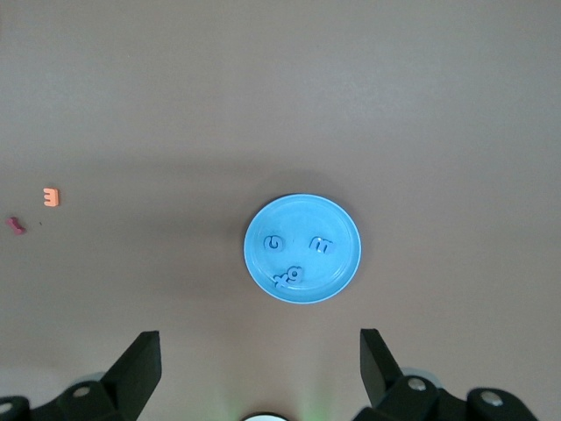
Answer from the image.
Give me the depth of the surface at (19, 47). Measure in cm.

I'd say 53.4 cm.

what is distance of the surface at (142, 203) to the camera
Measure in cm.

It's roughly 59.0 cm from the lens.

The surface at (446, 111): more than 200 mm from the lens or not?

Yes.

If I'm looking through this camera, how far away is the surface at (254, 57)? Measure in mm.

About 522 mm.

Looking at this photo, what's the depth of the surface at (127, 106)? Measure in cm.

54.9 cm from the camera.

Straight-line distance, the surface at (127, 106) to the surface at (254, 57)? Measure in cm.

22.2 cm or so.

